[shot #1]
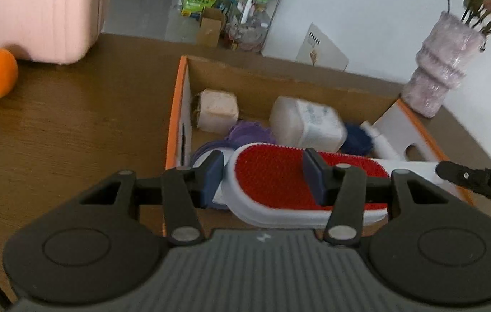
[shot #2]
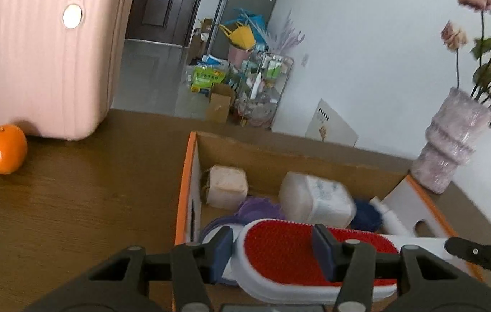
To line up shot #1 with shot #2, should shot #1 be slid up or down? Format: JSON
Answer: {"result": "down"}
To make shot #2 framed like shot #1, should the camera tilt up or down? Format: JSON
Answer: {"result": "down"}
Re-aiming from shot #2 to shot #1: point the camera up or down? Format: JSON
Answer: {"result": "down"}
